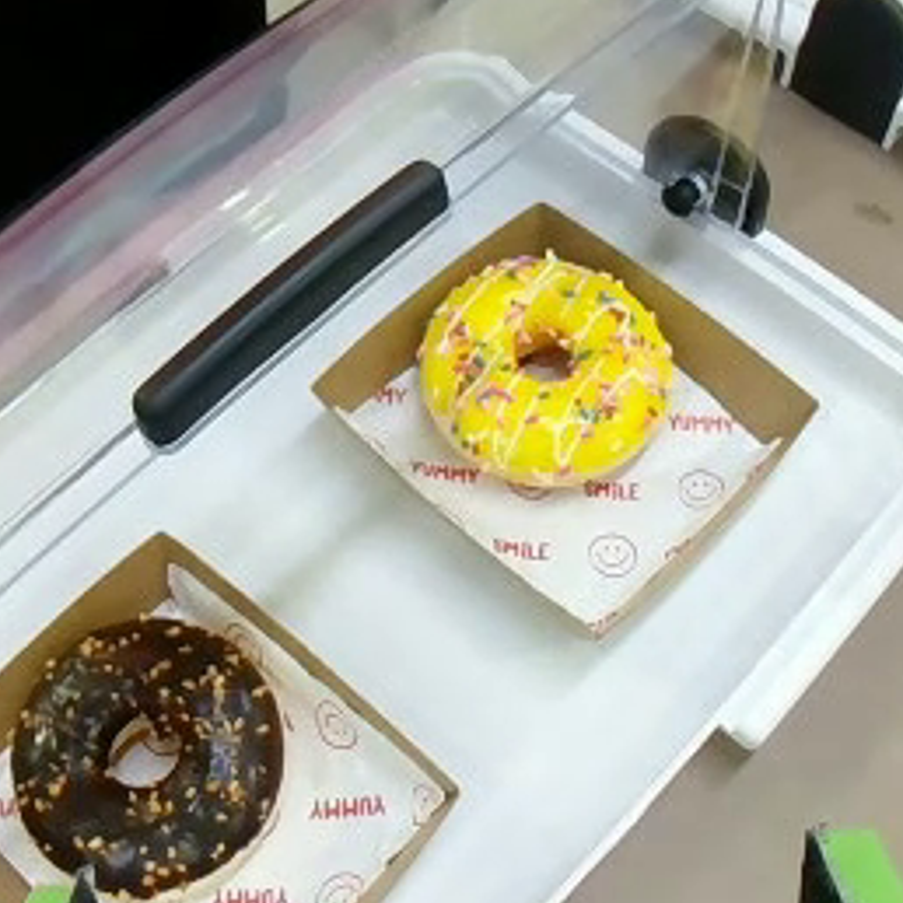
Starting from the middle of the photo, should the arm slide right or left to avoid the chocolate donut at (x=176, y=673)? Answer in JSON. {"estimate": "right"}
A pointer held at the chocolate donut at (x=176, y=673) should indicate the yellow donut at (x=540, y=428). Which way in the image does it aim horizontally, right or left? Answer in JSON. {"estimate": "right"}
